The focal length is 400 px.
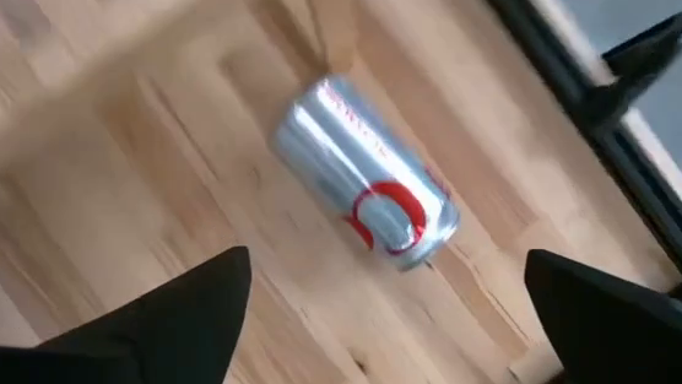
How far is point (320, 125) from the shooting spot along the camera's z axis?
0.223 metres

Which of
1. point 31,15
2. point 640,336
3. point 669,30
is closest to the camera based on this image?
point 640,336

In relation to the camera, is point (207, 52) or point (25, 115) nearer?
point (25, 115)

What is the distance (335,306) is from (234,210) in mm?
101

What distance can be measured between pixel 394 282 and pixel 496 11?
0.686 feet

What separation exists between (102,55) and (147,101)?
0.592ft

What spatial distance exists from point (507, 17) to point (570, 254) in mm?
176

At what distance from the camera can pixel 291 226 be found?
0.292m

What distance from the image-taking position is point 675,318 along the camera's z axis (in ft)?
0.210

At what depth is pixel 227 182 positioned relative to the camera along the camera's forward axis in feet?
0.962

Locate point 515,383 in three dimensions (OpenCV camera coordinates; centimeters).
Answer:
(12.8, 14.0, 28.1)

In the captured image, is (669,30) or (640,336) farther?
(669,30)

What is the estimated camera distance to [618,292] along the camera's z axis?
74 mm

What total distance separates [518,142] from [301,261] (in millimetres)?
180

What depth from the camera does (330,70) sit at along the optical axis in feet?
0.939

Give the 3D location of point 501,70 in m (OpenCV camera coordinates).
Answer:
(0.116, -0.088, 0.281)

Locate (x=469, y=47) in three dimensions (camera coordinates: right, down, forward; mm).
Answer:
(93, -105, 283)

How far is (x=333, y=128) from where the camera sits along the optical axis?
222 mm

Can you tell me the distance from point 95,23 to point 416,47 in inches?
8.36

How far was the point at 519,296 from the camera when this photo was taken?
0.281m

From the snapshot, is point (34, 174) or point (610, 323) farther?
point (34, 174)

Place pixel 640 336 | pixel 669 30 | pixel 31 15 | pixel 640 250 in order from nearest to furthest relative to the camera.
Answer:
pixel 640 336 < pixel 31 15 < pixel 669 30 < pixel 640 250

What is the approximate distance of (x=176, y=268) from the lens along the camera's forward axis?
0.966 ft
